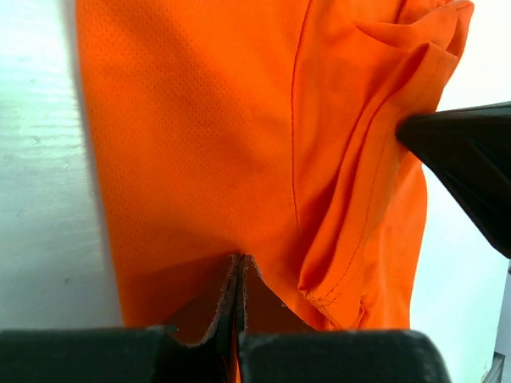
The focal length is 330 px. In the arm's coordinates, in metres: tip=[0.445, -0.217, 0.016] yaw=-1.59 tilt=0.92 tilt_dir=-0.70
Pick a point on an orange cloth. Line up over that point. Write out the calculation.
Orange cloth: pixel (246, 116)
Spot straight below the gripper: (241, 258)
Gap right in the picture: about -0.002 m
Gap up in the picture: about 0.062 m
Picture right, in the arm's axes = (cos(yaw), sin(yaw)) = (cos(-1.59), sin(-1.59)) = (-0.019, -1.000)
Picture up, in the arm's axes = (-sin(yaw), cos(yaw)) = (1.000, -0.019)
Move = gap right * picture right + gap up * picture up = -0.002 * (-0.019, -1.000) + 0.062 * (1.000, -0.019) = (0.062, 0.001) m
Goal = tip + move = (0.445, -0.217) + (0.062, 0.001) = (0.507, -0.216) m
Distance to move = sqrt(0.062^2 + 0.001^2) = 0.062 m
Lined up before the move (within 0.02 m)? 0.062 >= 0.02, so no
